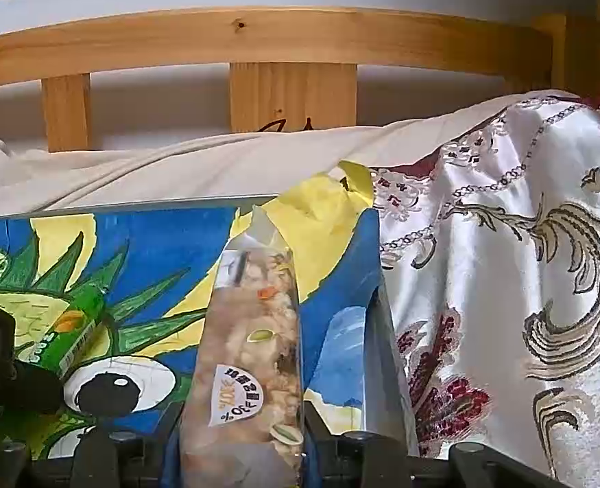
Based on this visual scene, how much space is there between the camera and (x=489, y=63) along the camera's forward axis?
1.512 feet

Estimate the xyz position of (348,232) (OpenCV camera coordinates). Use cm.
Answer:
(2.6, -0.6, 27.7)

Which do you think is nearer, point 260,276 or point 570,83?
point 260,276

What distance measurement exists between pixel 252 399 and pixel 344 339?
8.8 cm

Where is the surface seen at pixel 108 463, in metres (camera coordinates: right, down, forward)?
(-0.032, 0.037, 0.077)

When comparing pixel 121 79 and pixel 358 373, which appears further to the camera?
pixel 121 79

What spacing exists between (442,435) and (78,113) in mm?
444

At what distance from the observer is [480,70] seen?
0.463 m

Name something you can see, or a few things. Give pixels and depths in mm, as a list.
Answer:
- green stick (80, 330): 242 mm
- painted board (165, 244): 316 mm

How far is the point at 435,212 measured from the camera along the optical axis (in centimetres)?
31.3

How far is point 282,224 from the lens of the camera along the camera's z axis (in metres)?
0.306

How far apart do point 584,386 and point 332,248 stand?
0.491 ft

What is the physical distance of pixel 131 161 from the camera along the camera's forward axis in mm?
402

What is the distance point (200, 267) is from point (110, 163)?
17.3cm

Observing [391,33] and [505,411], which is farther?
[391,33]

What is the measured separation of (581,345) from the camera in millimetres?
194

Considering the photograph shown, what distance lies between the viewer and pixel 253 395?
12.1 cm

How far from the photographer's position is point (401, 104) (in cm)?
48.2
